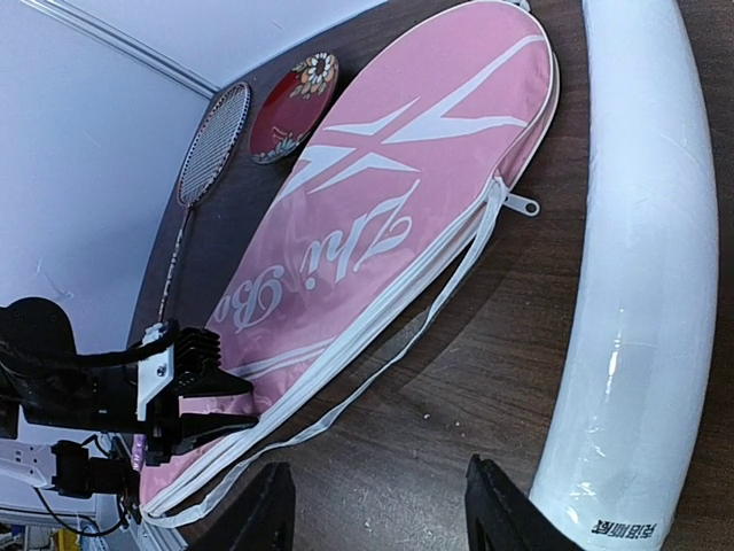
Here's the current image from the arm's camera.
Q1. To centre the long white tube in the frame, would a left or right pan of the camera help? Format: JSON
A1. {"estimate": "right"}

Q2. From the wrist camera's view, which side of the long white tube faces away from the gripper: right or left? Format: JSON
A2. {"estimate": "right"}

